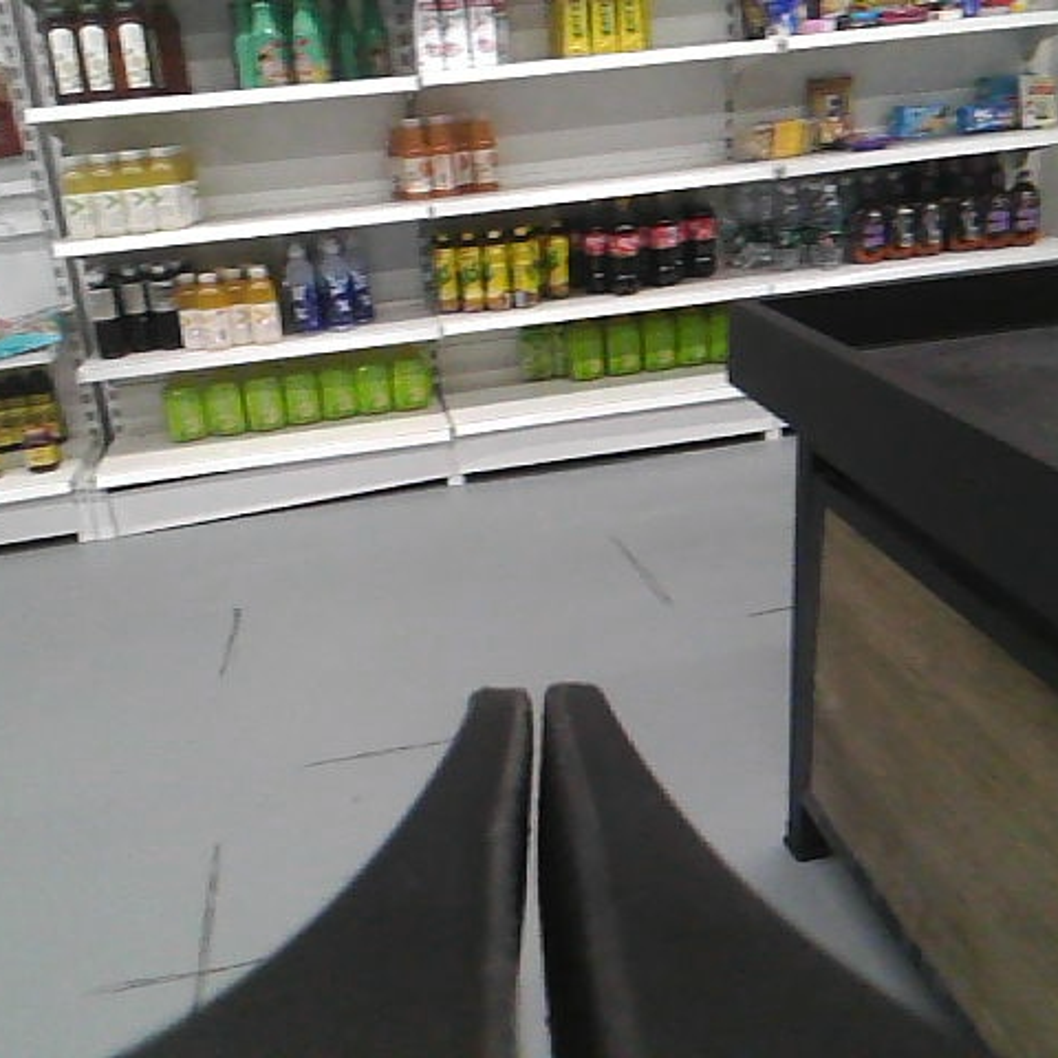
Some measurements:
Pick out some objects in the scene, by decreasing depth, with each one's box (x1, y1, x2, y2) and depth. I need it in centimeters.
green bottle: [606, 317, 644, 377]; 304.6 cm
green bottle: [641, 313, 677, 370]; 303.1 cm
green jar: [163, 381, 209, 443]; 282.0 cm
white store shelf: [77, 302, 441, 384]; 280.9 cm
white store shelf: [95, 408, 450, 489]; 280.1 cm
orange bottle: [469, 115, 498, 192]; 277.3 cm
orange bottle: [425, 115, 458, 196]; 274.1 cm
clear water bottle: [317, 236, 355, 331]; 273.7 cm
clear water bottle: [280, 242, 324, 335]; 273.5 cm
orange bottle: [388, 119, 432, 201]; 272.4 cm
green bottle: [359, 0, 392, 77]; 271.8 cm
yellow bottle: [245, 264, 282, 344]; 266.2 cm
yellow bottle: [196, 271, 231, 350]; 264.9 cm
white store shelf: [53, 201, 430, 258]; 260.8 cm
white store shelf: [24, 77, 419, 126]; 257.3 cm
green bottle: [291, 0, 333, 84]; 251.7 cm
green bottle: [249, 0, 289, 86]; 249.8 cm

